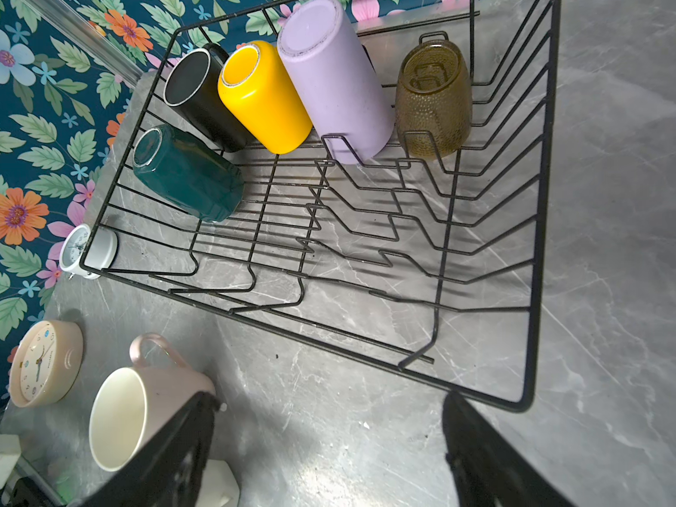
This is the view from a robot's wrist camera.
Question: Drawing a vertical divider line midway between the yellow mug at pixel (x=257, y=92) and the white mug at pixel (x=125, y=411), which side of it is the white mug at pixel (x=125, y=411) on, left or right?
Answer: left

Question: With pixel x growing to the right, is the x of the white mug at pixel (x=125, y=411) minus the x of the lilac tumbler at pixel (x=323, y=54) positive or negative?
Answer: negative

